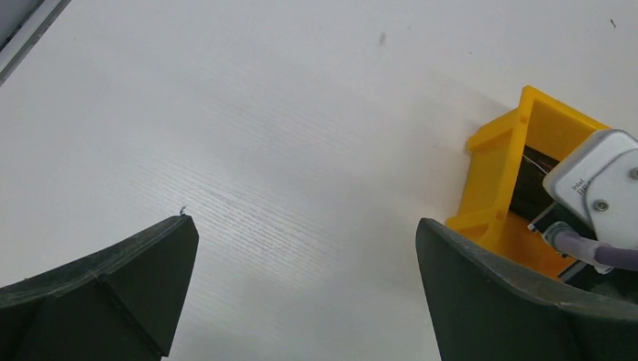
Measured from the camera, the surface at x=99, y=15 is 348 mm away.
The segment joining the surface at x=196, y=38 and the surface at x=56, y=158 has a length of 158 mm.
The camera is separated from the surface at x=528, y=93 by 340 mm.
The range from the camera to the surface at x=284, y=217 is 345 mm.
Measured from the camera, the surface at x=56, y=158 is 312 mm away.
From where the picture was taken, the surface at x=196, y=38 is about 364 mm away.
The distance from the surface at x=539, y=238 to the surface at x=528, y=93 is 151 mm.
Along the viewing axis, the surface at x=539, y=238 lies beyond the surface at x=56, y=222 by 97 mm.
